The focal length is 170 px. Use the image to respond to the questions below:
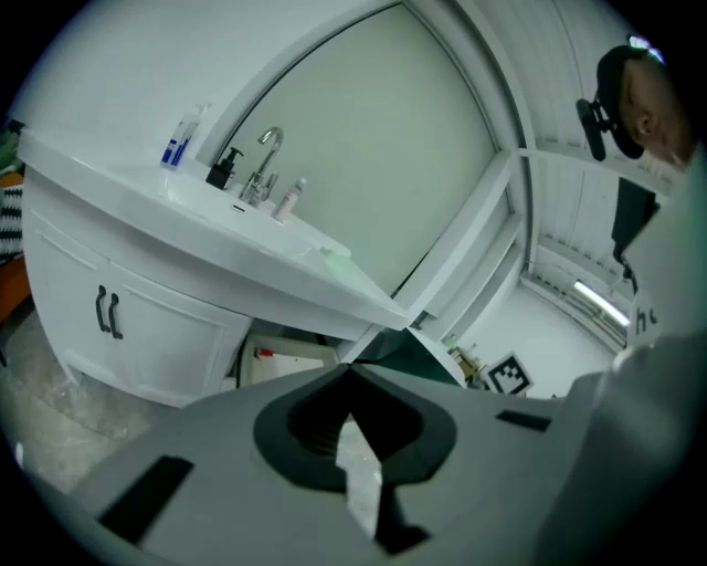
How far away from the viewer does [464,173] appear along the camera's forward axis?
1.095 metres

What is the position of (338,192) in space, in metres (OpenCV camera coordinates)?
(-0.080, -0.492, 0.834)

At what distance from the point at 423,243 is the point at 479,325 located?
230.8 centimetres

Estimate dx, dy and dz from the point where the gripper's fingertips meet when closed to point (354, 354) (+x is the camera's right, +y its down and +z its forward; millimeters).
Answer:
(-6, 164, 378)

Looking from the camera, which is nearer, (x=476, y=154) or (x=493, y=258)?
(x=476, y=154)

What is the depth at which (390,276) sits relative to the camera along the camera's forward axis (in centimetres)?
134.3

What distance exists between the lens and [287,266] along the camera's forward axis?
0.759 ft

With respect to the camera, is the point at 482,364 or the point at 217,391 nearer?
the point at 217,391

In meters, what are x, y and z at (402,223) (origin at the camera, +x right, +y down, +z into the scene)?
(0.348, -0.424, 1.114)

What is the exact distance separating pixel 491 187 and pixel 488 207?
188 mm

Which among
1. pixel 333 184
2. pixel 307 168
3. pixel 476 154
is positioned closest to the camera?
pixel 307 168

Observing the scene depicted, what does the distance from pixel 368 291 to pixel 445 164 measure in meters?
1.234

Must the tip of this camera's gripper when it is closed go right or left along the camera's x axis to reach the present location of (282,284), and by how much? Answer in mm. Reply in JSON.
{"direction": "left", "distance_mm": 116}

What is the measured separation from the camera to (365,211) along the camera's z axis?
3.137 feet

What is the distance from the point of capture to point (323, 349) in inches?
18.24

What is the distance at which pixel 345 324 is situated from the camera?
403 millimetres

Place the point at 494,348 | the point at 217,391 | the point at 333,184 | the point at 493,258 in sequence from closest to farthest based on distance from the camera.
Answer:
the point at 217,391, the point at 333,184, the point at 493,258, the point at 494,348

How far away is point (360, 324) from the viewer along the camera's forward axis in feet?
1.404

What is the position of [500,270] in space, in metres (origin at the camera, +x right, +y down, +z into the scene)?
(2.407, -0.218, 2.193)

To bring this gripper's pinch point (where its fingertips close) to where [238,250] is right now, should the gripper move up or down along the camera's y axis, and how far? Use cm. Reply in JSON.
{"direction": "up", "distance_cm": 9.7}

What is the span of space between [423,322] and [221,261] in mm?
2311

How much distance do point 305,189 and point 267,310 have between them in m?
0.704

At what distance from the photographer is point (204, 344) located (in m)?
0.268

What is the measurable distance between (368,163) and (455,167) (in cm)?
80.0

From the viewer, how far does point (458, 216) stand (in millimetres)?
1272

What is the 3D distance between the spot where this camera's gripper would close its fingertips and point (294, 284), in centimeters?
17.9
